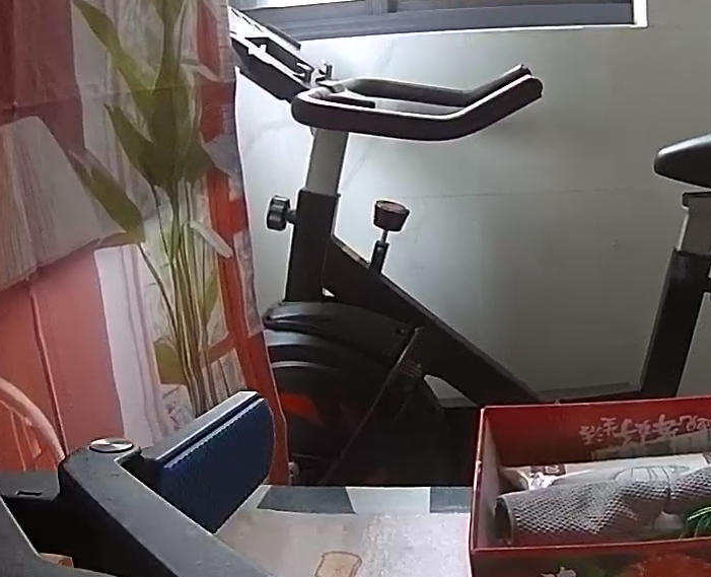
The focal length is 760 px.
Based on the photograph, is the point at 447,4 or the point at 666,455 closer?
the point at 666,455

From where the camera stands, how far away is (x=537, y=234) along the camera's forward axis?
140.7 centimetres

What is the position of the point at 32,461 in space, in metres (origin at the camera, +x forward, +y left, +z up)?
(0.570, 0.267, -0.142)

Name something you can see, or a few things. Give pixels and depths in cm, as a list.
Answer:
- table (347, 536): 75.8 cm

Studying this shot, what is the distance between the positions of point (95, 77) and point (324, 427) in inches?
29.70

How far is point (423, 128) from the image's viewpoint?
89.8 centimetres

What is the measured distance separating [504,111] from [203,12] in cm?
39.8

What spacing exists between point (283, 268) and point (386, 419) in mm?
388

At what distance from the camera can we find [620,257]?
1.386 m

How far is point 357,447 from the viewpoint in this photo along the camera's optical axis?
4.099 feet

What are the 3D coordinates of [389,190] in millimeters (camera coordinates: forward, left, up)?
(1443, -64, 187)

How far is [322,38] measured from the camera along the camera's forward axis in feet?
4.815

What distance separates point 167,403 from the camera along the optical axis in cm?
82.8

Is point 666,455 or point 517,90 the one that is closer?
point 666,455

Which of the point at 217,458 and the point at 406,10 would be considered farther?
the point at 406,10

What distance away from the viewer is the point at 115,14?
69.2 cm

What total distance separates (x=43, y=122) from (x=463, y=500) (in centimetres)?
56.3

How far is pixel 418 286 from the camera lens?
148.7 cm
